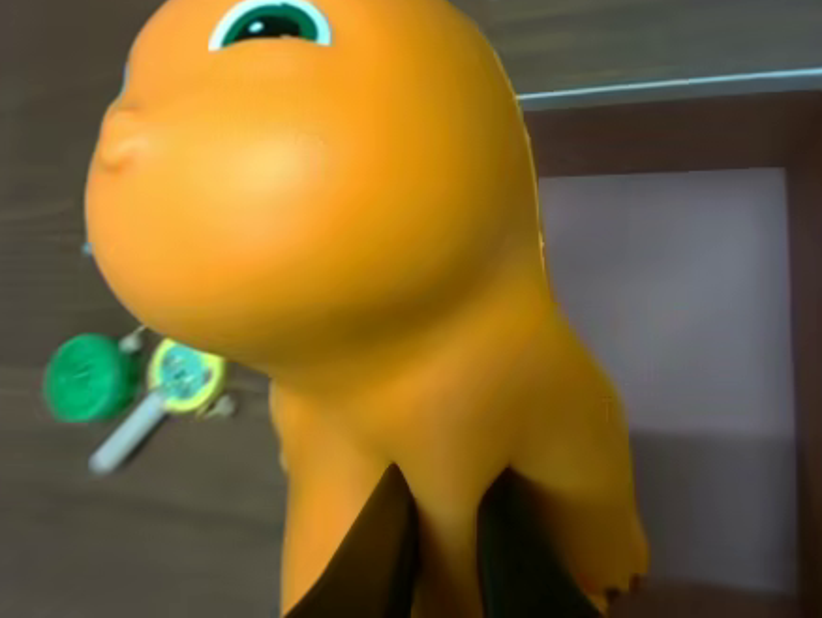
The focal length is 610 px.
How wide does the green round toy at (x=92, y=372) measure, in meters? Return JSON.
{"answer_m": 0.057}

